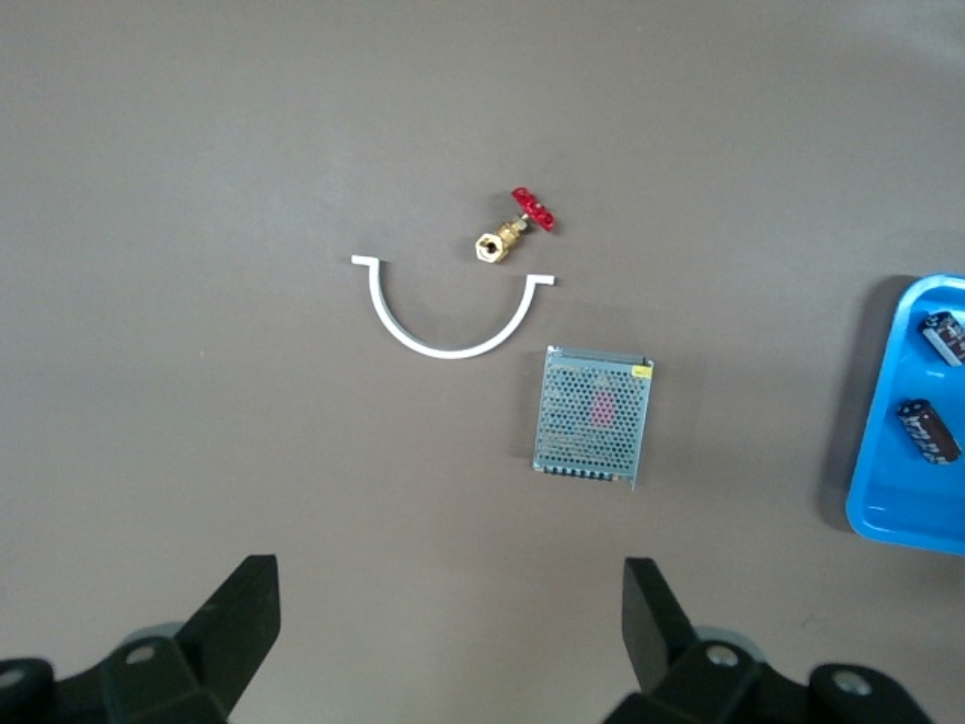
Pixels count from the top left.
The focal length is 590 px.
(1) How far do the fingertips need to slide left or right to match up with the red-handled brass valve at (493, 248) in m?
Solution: 0.016 right
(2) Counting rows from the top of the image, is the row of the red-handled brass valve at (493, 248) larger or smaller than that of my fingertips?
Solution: smaller
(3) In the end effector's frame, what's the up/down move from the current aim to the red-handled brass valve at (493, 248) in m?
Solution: 0.143 up
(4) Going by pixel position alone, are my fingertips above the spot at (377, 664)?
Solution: yes
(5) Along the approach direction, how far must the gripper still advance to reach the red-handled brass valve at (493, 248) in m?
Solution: 0.421
